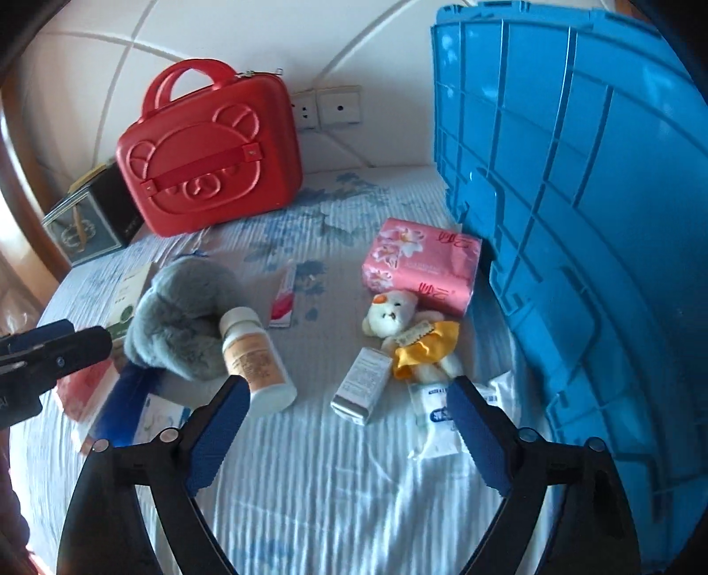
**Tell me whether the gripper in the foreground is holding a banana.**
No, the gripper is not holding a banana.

**Can you measure the yellow dress seen at column 409, row 335 to the small white carton seen at column 361, row 382?**
2.1 inches

**Estimate the small white carton seen at column 361, row 382's real width, not how big it looks in the image.**
1.2 inches

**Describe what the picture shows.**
Two black gripper jaws reach over a light striped cloth with blue patches, where a red bear-face case, a small plush bear, a white bottle, a pink package and other small items sit beside a large blue plastic crate.

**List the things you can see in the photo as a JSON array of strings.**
["red case with an embossed bear face", "blue plastic crate", "pink floral package", "small plush bear in a yellow skirt", "white bottle with an orange-brown label", "grey fluffy item", "small white and grey box", "white plastic packet", "dark box", "wall socket", "patterned bed sheet or cloth", "black gripper jaws"]

